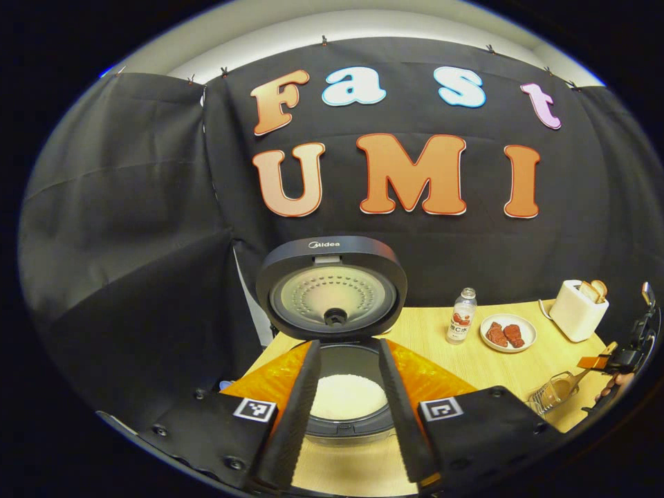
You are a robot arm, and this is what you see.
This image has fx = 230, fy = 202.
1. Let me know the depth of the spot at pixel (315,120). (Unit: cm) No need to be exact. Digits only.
69
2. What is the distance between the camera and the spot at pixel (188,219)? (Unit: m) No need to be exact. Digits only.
0.76
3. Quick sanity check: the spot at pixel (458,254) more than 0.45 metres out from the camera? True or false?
true
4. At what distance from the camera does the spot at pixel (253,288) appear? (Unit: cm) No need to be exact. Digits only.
112
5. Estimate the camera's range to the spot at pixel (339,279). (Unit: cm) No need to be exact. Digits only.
32
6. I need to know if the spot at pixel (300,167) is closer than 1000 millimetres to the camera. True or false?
true
